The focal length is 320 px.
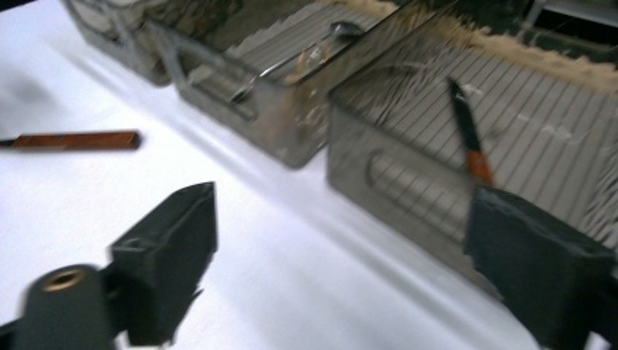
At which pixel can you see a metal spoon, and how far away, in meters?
(344, 29), 0.341 meters

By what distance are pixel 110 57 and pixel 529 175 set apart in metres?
0.41

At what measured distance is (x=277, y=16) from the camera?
348 millimetres

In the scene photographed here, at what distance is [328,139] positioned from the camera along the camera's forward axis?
0.19 metres

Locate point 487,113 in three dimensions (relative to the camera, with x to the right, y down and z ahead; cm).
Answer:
(15.5, -5.4, 27.1)

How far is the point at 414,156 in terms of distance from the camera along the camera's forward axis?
14.9cm

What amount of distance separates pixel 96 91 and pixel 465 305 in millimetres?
354

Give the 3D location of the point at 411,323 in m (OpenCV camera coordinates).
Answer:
(0.055, 0.079, 0.169)

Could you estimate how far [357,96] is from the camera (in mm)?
196

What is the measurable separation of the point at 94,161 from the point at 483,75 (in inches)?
13.89

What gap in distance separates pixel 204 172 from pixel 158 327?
18.2 centimetres

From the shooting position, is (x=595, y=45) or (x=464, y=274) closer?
(x=464, y=274)

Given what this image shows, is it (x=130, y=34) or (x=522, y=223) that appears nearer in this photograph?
(x=522, y=223)

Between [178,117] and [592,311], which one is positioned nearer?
[592,311]

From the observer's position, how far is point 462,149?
0.24 metres

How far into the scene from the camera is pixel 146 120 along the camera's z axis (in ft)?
0.90

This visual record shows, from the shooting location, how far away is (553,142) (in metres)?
0.25

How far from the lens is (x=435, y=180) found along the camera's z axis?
149 mm
